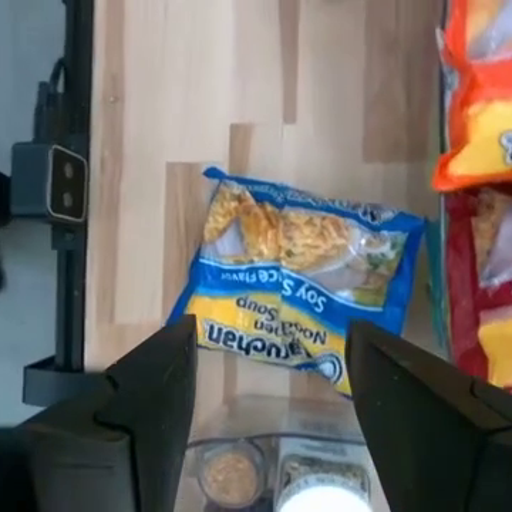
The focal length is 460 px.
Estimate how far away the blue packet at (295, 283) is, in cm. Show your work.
Actual span ~ 13.1 cm
Edges: (193, 258), (406, 311)
Span in the image = sqrt((406 - 193)**2 + (311 - 258)**2) = 219 px
Depth = focal length * actual span / span in the image = 460 * 13.1 / 219 = 27.5 cm
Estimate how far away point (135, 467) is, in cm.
6.0
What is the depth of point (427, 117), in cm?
29.5
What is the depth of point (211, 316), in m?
0.289
